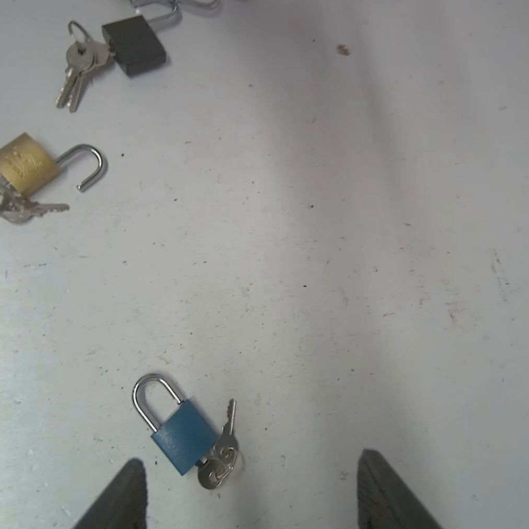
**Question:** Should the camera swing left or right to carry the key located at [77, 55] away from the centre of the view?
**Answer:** Right.

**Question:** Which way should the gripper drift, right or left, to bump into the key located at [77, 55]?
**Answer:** Left.

